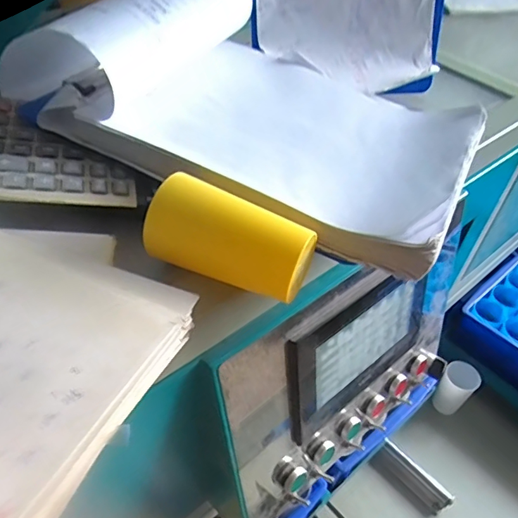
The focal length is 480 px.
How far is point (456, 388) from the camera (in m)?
0.879
